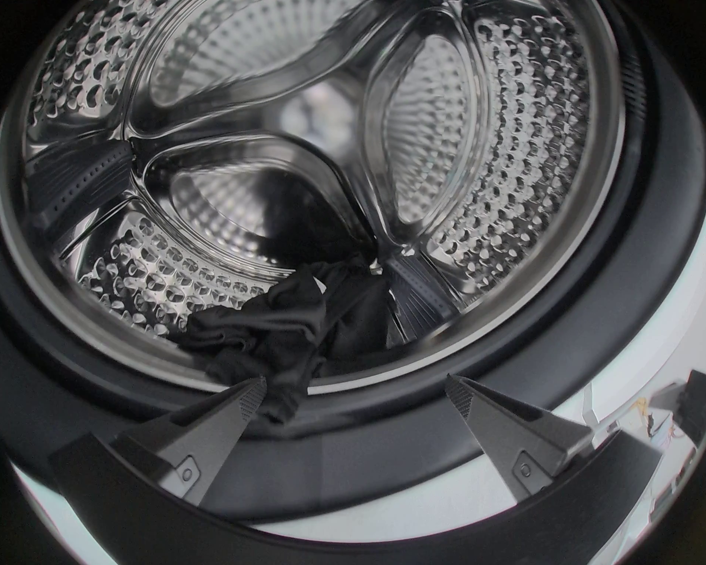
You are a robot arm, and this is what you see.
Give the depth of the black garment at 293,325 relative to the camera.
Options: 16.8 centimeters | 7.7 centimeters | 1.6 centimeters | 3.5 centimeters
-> 16.8 centimeters
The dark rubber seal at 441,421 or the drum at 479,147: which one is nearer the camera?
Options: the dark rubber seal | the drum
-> the dark rubber seal
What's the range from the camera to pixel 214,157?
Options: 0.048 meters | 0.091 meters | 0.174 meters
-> 0.174 meters
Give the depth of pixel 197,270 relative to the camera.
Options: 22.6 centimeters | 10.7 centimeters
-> 22.6 centimeters
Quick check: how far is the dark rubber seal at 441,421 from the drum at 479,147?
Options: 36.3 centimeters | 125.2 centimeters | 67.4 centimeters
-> 36.3 centimeters
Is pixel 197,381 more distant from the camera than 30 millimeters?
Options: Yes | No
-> Yes
